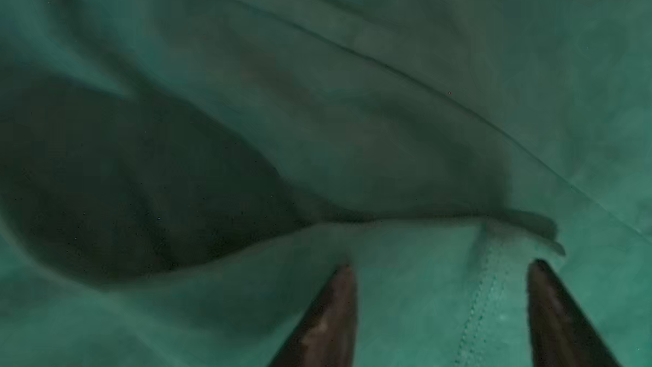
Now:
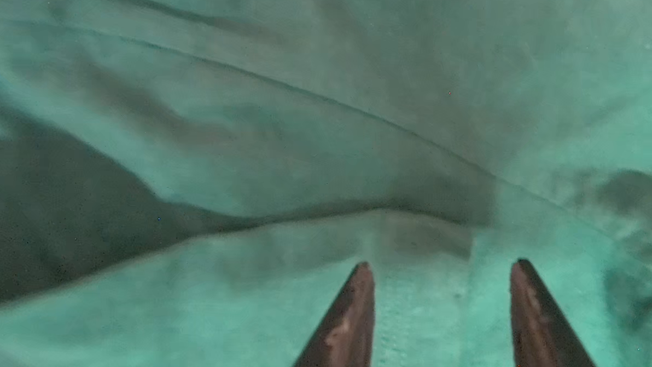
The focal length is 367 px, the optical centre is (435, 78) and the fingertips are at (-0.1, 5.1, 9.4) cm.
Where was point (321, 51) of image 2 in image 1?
[461, 59]
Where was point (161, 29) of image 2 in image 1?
[309, 11]
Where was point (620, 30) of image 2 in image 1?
out of view
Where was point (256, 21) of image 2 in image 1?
[399, 19]
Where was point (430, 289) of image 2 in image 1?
[518, 298]
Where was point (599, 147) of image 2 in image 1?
out of view
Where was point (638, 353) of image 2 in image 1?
out of view
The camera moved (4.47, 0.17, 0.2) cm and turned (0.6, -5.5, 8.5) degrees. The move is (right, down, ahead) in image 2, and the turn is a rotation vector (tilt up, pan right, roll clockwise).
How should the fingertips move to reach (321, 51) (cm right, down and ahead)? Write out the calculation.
In image 1: (461, 59)
Lens distortion: small
Without the rotation = (461, 59) rotated by (-0.6, 5.5, -8.5) degrees = (494, 56)
Parallax in x = 494 − 321 = 173 px
Pixels from centre = 494 − 435 = 59 px
Depth = (focal length × move right − pixels from centre × move ahead) / parallax = (367 × 4.47 − 59 × 0.2) / 173 = (1640.49 − 11.8) / 173 = 1628.69 / 173 = 9.4 cm
Right of the camera = (x − centre x) × depth / focal length = (321 − 435) × 9.4 / 367 = -2.9 cm
Down from the camera = (y − centre y) × depth / focal length = (51 − 78) × 9.4 / 367 = -0.7 cm
From the fingertips = (right, down, depth) − fingertips = (-2.9, -0.7, 9.4) − (-0.1, 5.1, 9.4) = (-2.8, -5.8, 0.0) cm
Between the fingers? no
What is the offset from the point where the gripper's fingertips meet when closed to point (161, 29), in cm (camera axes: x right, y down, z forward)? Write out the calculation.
In image 1: (309, 11)
Lens distortion: small
Without the rotation = (309, 11) rotated by (-0.6, 5.5, -8.5) degrees = (339, 33)
Parallax in x = 339 − 161 = 178 px
Pixels from centre = 339 − 435 = -96 px
Depth = (focal length × move right − pixels from centre × move ahead) / parallax = (367 × 4.47 − (-96) × 0.2) / 178 = (1640.49 − (-19.2)) / 178 = 1659.69 / 178 = 9.3 cm
Right of the camera = (x − centre x) × depth / focal length = (161 − 435) × 9.3 / 367 = -6.9 cm
Down from the camera = (y − centre y) × depth / focal length = (29 − 78) × 9.3 / 367 = -1.2 cm
From the fingertips = (right, down, depth) − fingertips = (-6.9, -1.2, 9.3) − (-0.1, 5.1, 9.4) = (-6.8, -6.3, -0.1) cm
Between the fingers? no
